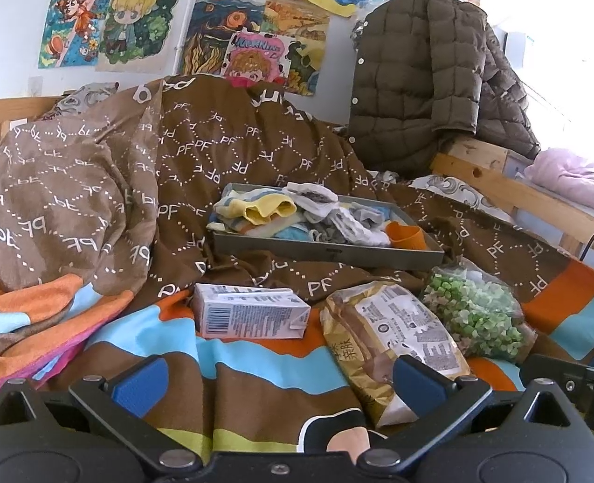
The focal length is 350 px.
Q: Report the depth value at the spot at <505, 76>. A rough figure will do. Say it as you would aloud.
A: Nine hundred millimetres
Q: Guess how far the spot at <99, 71> is from the lens. A rough figure will do. Say it as you would aloud.
A: One thousand nineteen millimetres
Q: distance from camera to the small white carton? A rough figure will do. Say it as you would aloud.
A: Three hundred twenty-nine millimetres
Q: Point to a gold bread bag.
A: <393, 344>
Q: What's the depth of the quilted olive jacket in this frame? A rough figure will do. Say it as you would aloud.
A: Nine hundred nineteen millimetres
